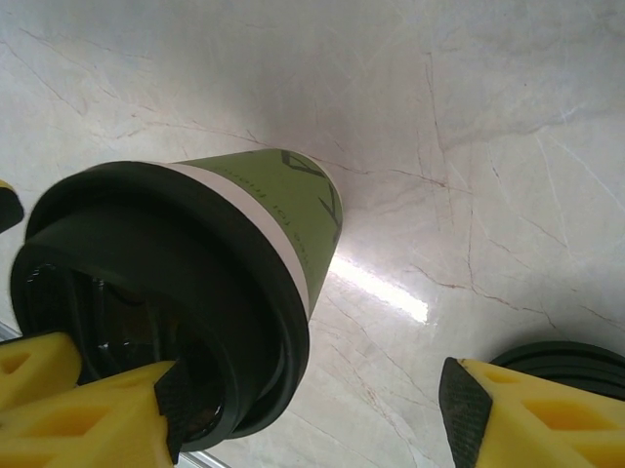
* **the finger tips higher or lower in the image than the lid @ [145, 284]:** lower
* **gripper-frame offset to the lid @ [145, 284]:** 35 millimeters to the left, 29 millimeters up and 2 millimeters back
